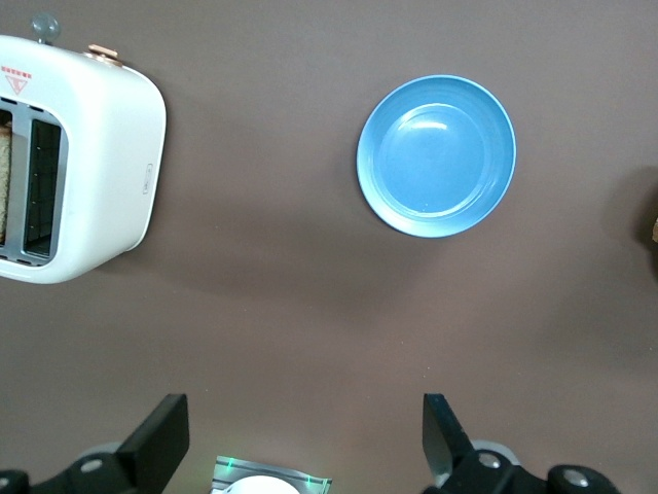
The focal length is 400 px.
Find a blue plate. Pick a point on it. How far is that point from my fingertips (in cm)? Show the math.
Where the fingertips would meet: pixel (307, 402), depth: about 16.4 cm
Blue plate: pixel (438, 154), depth: about 51.4 cm
Ahead = object depth - fingertip depth = 51.4 - 16.4 = 35.0 cm
Right of the fingertips: about 14.7 cm
Down from the fingertips: about -18.7 cm
Total distance = sqrt(ahead^2 + right^2 + down^2) = sqrt(35.0^2 + 14.7^2 + (-18.7)^2) = 42.3 cm
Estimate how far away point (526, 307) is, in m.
0.582
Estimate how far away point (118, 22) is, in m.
0.471
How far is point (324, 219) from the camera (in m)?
0.542
